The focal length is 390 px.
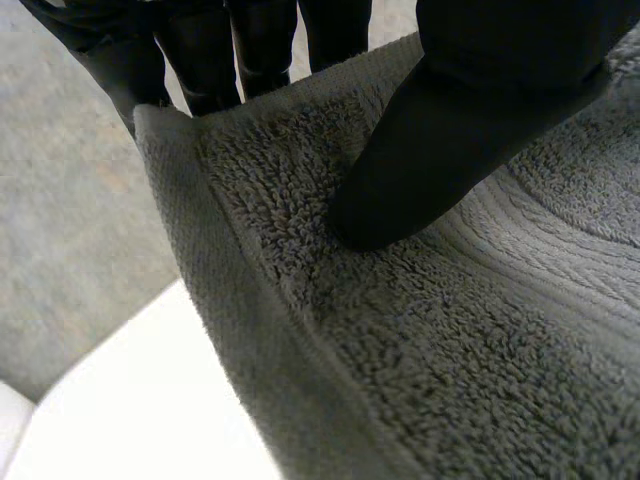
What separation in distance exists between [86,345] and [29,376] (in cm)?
7.0

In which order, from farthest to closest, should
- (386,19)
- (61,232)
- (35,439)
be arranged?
1. (386,19)
2. (61,232)
3. (35,439)

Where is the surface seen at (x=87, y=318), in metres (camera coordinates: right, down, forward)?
(-0.301, 0.097, 0.503)

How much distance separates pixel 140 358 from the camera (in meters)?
0.41

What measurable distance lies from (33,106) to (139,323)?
0.922 ft

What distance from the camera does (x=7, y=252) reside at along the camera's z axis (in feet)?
1.50

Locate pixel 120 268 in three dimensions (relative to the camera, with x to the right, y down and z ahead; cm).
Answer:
(-26.2, 3.3, 51.0)

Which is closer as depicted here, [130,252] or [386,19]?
[130,252]

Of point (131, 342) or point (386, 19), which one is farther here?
point (386, 19)

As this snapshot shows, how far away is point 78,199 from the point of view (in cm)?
47.8

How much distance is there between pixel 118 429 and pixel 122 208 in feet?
0.92

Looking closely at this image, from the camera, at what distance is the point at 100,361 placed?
1.530ft

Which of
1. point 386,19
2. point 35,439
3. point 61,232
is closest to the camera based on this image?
point 35,439

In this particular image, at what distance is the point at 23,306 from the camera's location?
472mm

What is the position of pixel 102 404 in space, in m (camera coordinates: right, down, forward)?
(-0.211, 0.156, 0.376)

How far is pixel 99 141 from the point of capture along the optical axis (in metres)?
0.48

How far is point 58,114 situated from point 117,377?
0.31 m

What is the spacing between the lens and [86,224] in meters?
0.49

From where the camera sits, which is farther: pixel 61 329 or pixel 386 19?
pixel 386 19

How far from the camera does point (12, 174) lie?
1.467 feet

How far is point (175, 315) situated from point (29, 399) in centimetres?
22.4

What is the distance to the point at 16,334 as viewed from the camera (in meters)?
0.47

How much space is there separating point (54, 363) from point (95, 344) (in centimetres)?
5.0
